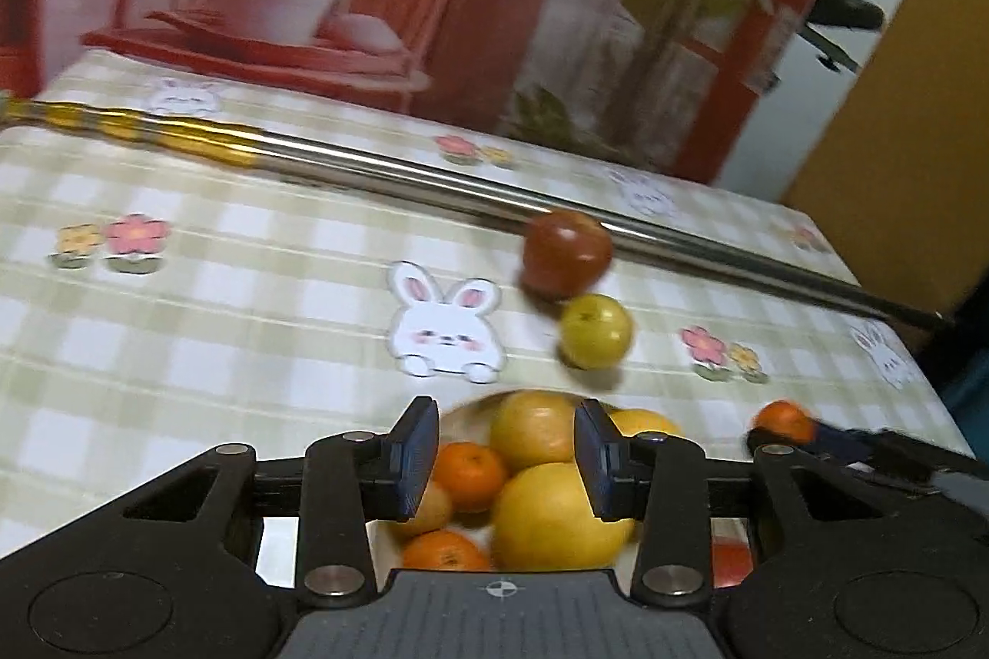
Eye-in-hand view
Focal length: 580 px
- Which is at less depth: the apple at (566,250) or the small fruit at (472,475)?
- the small fruit
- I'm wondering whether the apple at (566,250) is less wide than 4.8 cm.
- no
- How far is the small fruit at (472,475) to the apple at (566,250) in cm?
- about 17.6 cm
